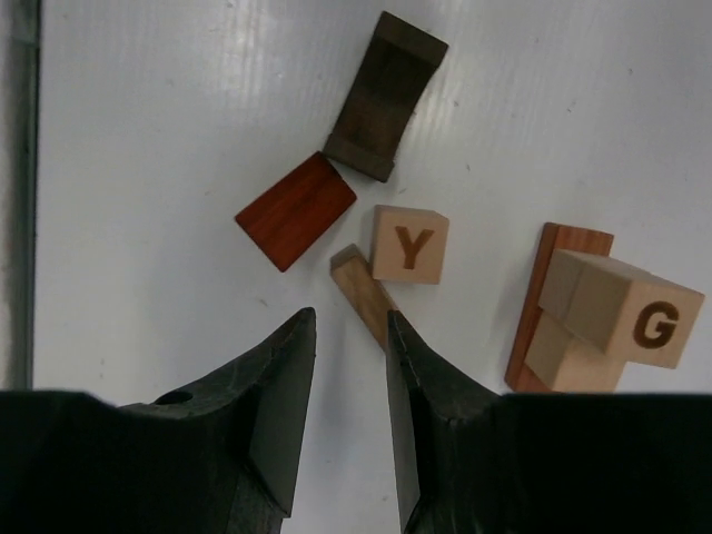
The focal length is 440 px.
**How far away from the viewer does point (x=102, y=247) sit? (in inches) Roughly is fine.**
about 8 inches

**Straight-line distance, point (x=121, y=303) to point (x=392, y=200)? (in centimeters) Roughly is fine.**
about 14 centimeters

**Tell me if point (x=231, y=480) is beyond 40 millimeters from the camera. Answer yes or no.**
yes

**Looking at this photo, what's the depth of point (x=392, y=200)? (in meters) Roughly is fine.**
about 0.21 meters

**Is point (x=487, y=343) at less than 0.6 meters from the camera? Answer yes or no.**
yes

